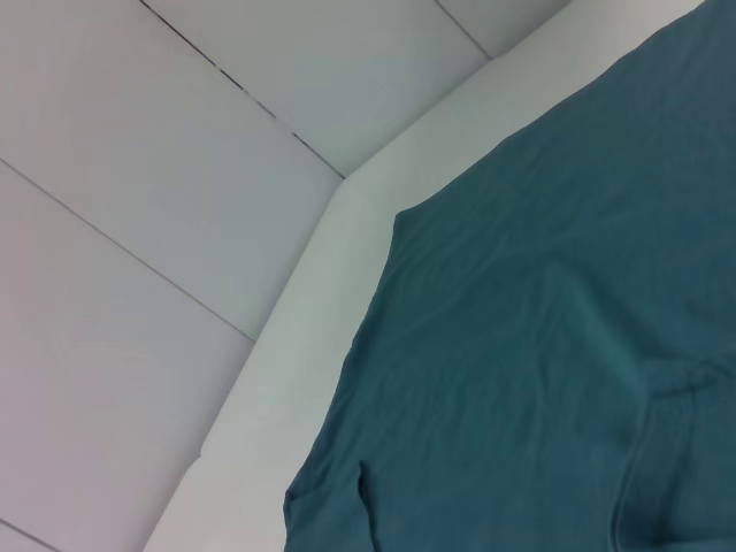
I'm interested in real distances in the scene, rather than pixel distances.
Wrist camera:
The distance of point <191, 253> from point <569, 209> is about 69 cm.
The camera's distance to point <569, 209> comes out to 57 cm.
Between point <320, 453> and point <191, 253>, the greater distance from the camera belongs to point <191, 253>.
